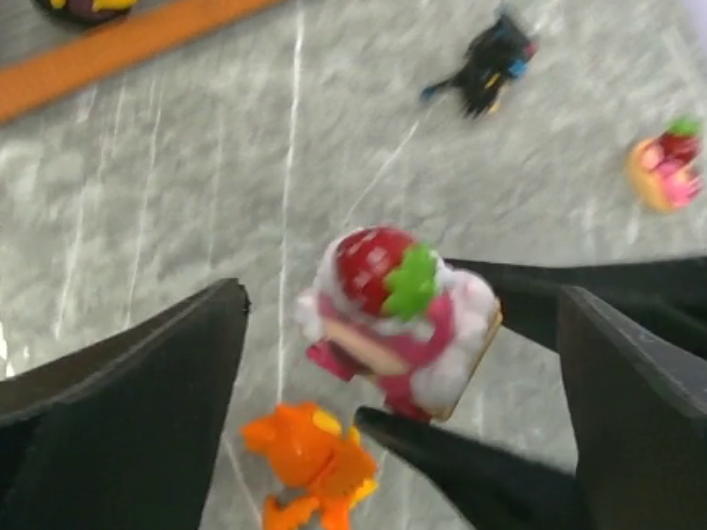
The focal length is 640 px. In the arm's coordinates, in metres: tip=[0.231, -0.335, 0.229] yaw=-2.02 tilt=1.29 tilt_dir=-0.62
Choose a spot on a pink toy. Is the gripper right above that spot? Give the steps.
Pink toy: at (387, 314)
Where the gripper would land: (401, 297)
Gap right in the picture ≈ -0.007 m
Gap up in the picture ≈ -0.006 m
Picture right, in the arm's axes = (cos(yaw), sin(yaw)) = (cos(-2.02), sin(-2.02)) = (-0.434, -0.901)
Picture up, in the arm's axes = (-sin(yaw), cos(yaw)) = (0.901, -0.434)
Move = gap right · picture right + gap up · picture up = -0.007 · (-0.434, -0.901) + (-0.006) · (0.901, -0.434) = (-0.002, 0.009) m
New position = tip + move = (0.231, -0.335) + (-0.002, 0.009) = (0.229, -0.326) m
Distance to move = √((-0.002)² + 0.009²) = 0.009 m
Lined up (within 0.02 m)? 0.009 < 0.02, so yes
